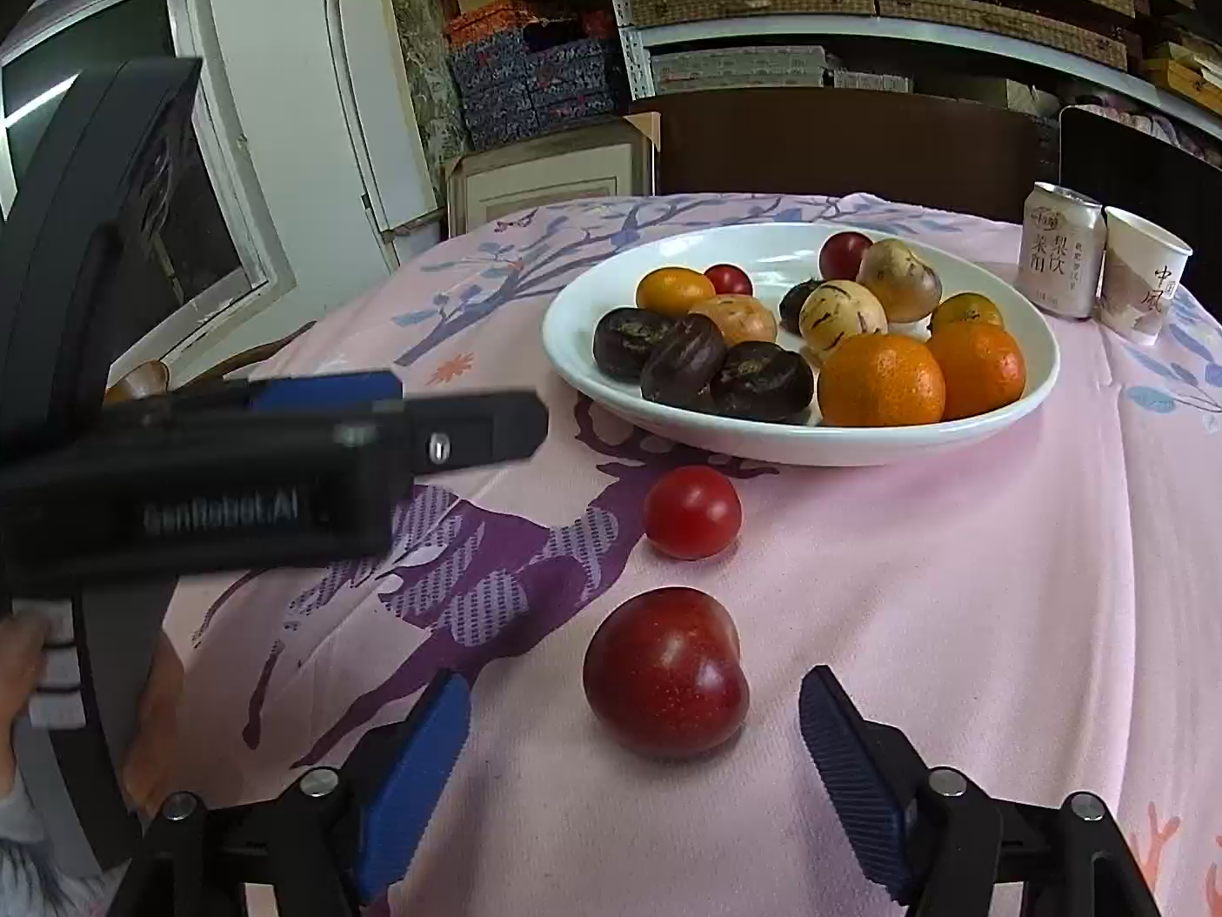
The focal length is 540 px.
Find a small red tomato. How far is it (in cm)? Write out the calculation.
Pixel: (692, 512)
Edges: (644, 514), (743, 514)
Apparent size = 743 - 644 = 99 px
Real size ≈ 3.0 cm
Depth = focal length × real size / apparent size = 540 × 3.0 / 99 = 16.4 cm
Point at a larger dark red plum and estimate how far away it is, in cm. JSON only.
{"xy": [666, 671], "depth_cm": 11.3}
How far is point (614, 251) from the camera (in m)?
0.406
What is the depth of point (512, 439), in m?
0.127
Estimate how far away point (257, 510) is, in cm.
7.1
